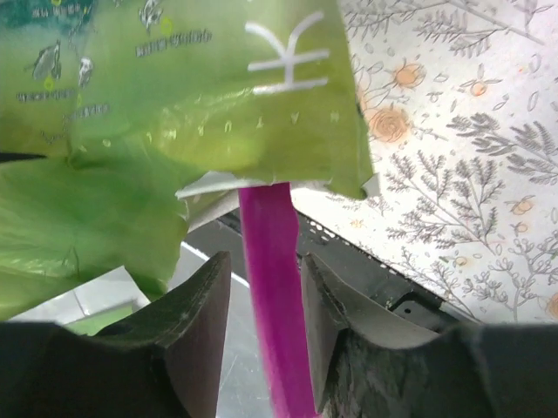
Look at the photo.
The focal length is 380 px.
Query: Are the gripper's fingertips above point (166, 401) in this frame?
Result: Yes.
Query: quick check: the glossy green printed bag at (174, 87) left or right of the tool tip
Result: Left.
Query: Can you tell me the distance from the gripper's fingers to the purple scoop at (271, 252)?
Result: ~1.1 centimeters.
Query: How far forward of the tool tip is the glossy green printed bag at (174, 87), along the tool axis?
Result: ~5.5 centimeters.
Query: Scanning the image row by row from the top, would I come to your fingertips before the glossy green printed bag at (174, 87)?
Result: No.
